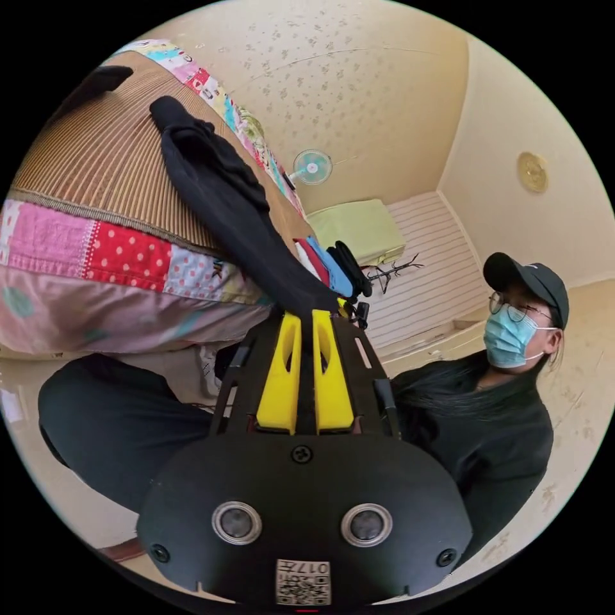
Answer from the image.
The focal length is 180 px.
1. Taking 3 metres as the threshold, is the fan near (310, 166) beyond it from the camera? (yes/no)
no
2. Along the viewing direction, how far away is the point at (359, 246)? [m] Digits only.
2.85
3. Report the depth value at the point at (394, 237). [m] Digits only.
2.79
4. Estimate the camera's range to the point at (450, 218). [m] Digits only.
2.75
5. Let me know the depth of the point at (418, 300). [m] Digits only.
3.08
